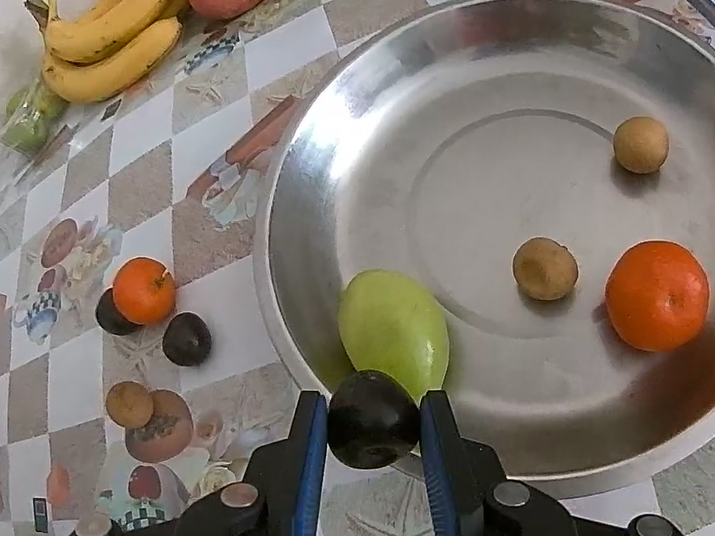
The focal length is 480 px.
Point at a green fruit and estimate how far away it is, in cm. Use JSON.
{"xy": [393, 329], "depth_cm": 16.5}
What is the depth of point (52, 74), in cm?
36.3
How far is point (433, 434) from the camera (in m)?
0.10
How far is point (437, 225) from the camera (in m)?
0.21
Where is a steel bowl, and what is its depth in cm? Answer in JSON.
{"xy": [457, 140], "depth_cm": 22.3}
